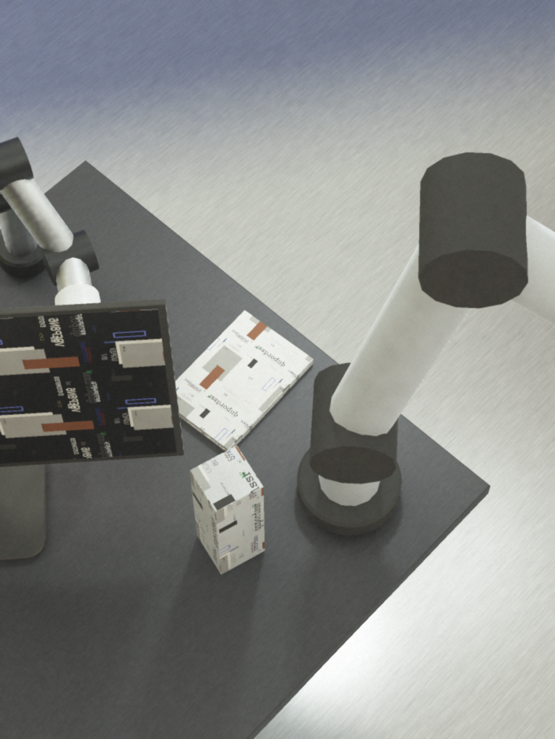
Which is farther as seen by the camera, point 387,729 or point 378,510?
point 387,729

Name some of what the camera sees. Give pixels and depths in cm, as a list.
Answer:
- box (228, 509): 189.7 cm

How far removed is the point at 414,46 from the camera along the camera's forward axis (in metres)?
3.61

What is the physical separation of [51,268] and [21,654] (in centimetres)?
53.1

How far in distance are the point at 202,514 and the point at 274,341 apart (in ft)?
1.15

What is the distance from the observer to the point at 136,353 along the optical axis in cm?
176.9

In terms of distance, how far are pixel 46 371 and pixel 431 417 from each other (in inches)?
57.87

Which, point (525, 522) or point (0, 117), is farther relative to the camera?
point (0, 117)

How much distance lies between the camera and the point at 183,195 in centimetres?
340.6

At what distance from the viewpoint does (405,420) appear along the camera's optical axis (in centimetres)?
217.8

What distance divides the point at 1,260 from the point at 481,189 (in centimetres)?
96.7

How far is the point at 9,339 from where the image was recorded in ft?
5.65

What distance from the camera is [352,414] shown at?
1.86m

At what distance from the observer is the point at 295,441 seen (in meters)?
2.16

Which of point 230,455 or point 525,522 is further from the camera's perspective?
point 525,522

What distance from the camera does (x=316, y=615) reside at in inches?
80.17

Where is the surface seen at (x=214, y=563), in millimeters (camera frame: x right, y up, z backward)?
(-84, -261, -2066)

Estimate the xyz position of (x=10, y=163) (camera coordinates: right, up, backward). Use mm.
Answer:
(-360, 278, -2073)
